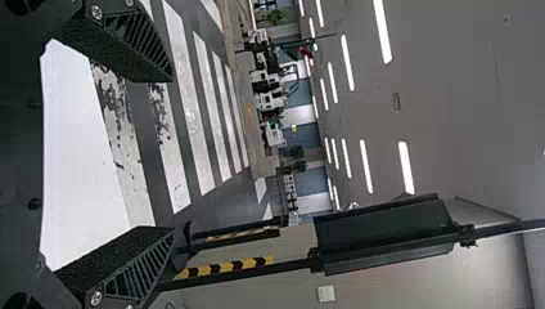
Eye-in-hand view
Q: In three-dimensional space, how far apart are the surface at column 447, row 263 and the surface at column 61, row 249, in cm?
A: 251.2
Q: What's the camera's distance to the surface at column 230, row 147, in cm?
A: 496.9
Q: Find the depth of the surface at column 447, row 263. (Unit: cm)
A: 216.7
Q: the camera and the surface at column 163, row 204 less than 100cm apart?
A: No
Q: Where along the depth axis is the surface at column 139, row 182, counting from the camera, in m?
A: 2.003
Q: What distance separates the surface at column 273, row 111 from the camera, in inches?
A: 426.0
